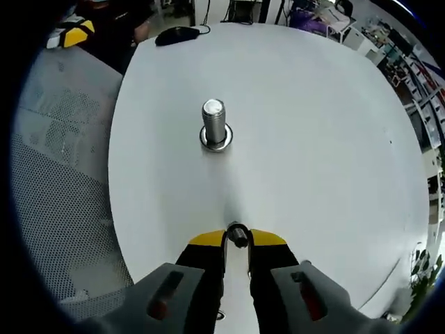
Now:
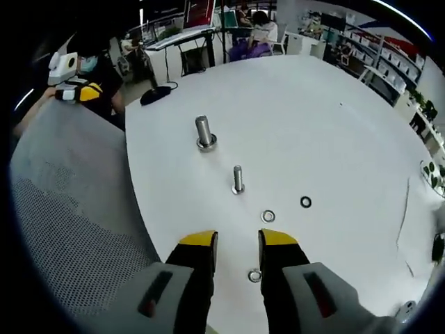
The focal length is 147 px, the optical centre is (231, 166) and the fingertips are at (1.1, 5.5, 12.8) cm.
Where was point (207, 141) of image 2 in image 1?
[217, 139]
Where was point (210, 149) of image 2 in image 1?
[218, 151]
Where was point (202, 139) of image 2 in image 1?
[210, 133]
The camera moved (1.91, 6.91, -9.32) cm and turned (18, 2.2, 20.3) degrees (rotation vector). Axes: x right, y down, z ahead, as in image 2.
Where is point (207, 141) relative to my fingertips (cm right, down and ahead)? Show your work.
Same point in image 1: (217, 139)
Lens distortion: small
Without the rotation = (217, 139) rotated by (-18, -2.2, -20.3) degrees = (211, 192)
Disparity in y = 192 - 141 = 51 px
Pixels from centre = 192 - 166 = 26 px
Depth = (focal length * move down - pixels from centre * move ahead) / disparity = (147 * 6.91 - 26 * (-9.32)) / 51 = (1015.77 - (-242.32)) / 51 = 1258.09 / 51 = 24.7 cm
Right of the camera = (x - centre x) * depth / focal length = (207 - 231) * 24.7 / 147 = -4.0 cm
Down from the camera = (y - centre y) * depth / focal length = (141 - 166) * 24.7 / 147 = -4.2 cm
Offset = (right, down, depth) - fingertips = (-4.0, -4.2, 24.7) - (1.1, 5.5, 12.8) = (-5.1, -9.7, 11.9) cm
Is that point where the fingertips would close? no
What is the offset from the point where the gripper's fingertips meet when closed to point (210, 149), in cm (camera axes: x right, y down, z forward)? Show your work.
Same point in image 1: (218, 151)
Lens distortion: small
Without the rotation = (218, 151) rotated by (-18, -2.2, -20.3) degrees = (216, 203)
Disparity in y = 203 - 149 = 54 px
Pixels from centre = 203 - 166 = 37 px
Depth = (focal length * move down - pixels from centre * move ahead) / disparity = (147 * 6.91 - 37 * (-9.32)) / 54 = (1015.77 - (-344.84)) / 54 = 1360.61 / 54 = 25.2 cm
Right of the camera = (x - centre x) * depth / focal length = (210 - 231) * 25.2 / 147 = -3.6 cm
Down from the camera = (y - centre y) * depth / focal length = (149 - 166) * 25.2 / 147 = -2.9 cm
Offset = (right, down, depth) - fingertips = (-3.6, -2.9, 25.2) - (1.1, 5.5, 12.8) = (-4.7, -8.4, 12.4) cm
Is that point where the fingertips would close? no
